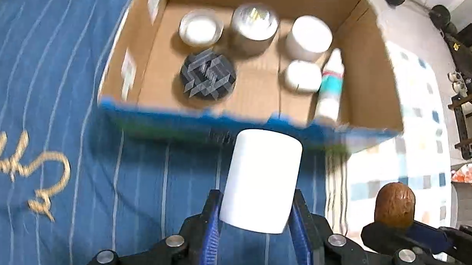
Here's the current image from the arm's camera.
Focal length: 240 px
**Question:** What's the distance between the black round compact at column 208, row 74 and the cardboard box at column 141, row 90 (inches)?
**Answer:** 3.9 in.

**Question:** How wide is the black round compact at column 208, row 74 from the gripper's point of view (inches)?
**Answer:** 2.9 in.

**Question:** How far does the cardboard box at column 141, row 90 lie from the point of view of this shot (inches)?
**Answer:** 11.8 in.

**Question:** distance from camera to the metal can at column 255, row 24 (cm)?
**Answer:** 31.5 cm.

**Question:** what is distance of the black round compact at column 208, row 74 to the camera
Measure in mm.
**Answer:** 300 mm.

